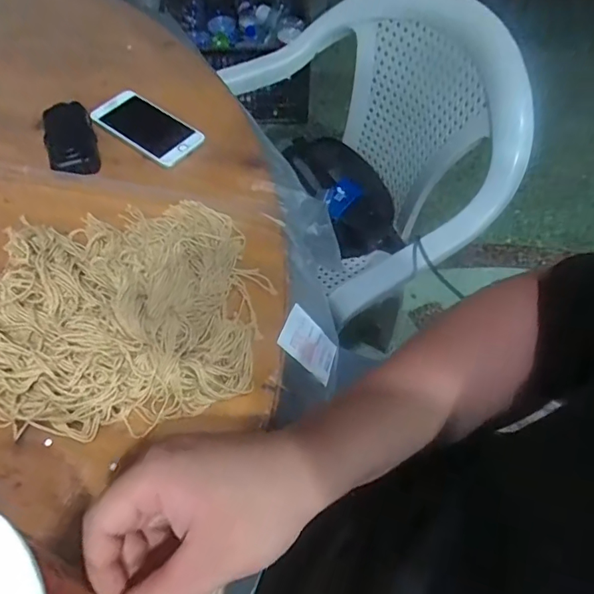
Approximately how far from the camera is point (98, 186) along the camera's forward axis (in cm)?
50.4

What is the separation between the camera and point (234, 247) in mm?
465

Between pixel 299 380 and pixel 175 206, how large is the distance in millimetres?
221

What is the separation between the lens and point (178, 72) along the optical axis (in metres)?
0.62

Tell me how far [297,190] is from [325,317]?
14.7 centimetres

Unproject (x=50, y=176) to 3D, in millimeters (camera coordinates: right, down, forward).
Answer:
(-261, -128, 503)

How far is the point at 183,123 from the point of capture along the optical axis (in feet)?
1.82

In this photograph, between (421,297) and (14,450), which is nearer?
(14,450)

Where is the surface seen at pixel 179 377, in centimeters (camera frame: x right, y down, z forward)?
(-9.4, 6.4, 38.2)

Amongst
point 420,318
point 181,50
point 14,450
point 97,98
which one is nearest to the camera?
point 14,450

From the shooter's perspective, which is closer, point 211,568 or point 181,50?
point 211,568

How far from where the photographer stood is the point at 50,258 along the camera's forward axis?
16.93 inches

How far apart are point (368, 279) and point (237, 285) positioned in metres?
0.26

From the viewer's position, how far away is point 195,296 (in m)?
0.41

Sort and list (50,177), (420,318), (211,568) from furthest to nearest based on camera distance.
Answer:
(420,318) → (50,177) → (211,568)

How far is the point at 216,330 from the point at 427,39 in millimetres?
601

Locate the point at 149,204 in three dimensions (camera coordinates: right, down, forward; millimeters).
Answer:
(-154, -97, 496)

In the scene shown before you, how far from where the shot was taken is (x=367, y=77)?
2.790 feet

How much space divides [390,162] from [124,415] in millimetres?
705

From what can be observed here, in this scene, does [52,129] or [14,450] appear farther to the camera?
[52,129]

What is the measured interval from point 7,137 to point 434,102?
0.63 metres

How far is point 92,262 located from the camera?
0.44 m

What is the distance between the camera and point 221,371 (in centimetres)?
38.9
